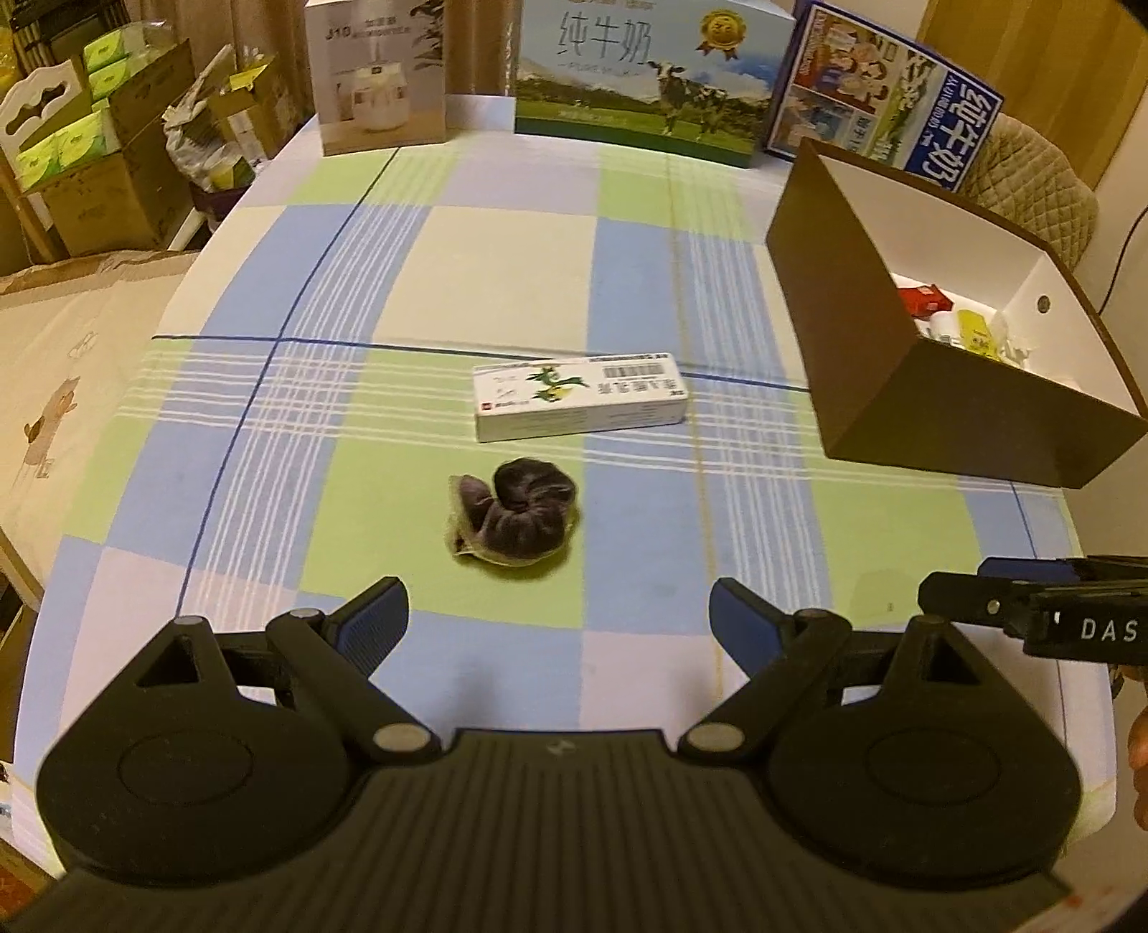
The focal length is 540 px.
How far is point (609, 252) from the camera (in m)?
0.415
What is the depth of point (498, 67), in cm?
57.2
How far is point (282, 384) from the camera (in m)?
0.319
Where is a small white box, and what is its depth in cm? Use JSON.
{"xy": [583, 393], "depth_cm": 30.5}
